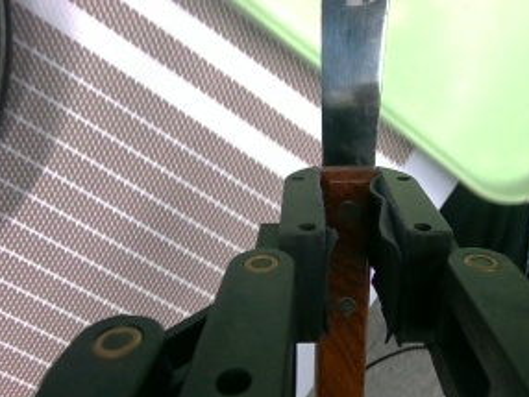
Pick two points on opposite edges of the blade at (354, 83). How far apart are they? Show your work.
Physical size ≈ 1.4 cm
Edges: (322, 83), (380, 83)
Apparent size = 380 - 322 = 58 px
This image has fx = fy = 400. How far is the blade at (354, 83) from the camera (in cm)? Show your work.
Depth = focal length × physical size / apparent size = 400 × 1.4 / 58 = 9.7 cm
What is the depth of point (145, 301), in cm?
18.0
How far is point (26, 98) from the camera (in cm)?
15.6
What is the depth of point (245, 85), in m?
0.168
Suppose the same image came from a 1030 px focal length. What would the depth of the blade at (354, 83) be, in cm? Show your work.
Depth = focal length × physical size / apparent size = 1030 × 1.4 / 58 = 24.9 cm
